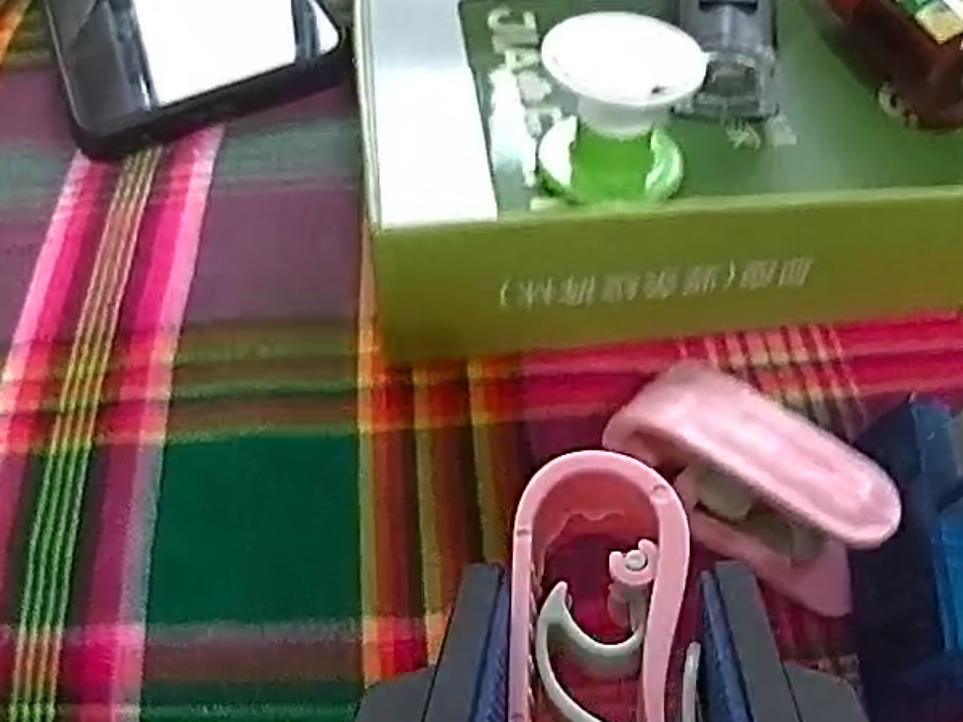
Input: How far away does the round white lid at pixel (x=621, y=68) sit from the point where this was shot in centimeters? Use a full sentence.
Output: Relative to the camera, the round white lid at pixel (x=621, y=68) sits at a depth of 19.5 cm.
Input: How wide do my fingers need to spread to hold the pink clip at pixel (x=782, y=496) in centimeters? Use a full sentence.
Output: The real width of the pink clip at pixel (x=782, y=496) is roughly 2.6 cm.
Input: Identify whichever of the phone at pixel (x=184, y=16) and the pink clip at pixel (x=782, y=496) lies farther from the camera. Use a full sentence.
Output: Ranking the phone at pixel (x=184, y=16) and the pink clip at pixel (x=782, y=496) by depth, the farther comes out as the phone.
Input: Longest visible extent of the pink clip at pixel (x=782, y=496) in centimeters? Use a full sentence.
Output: In real life, the pink clip at pixel (x=782, y=496) is about 4.3 cm long.
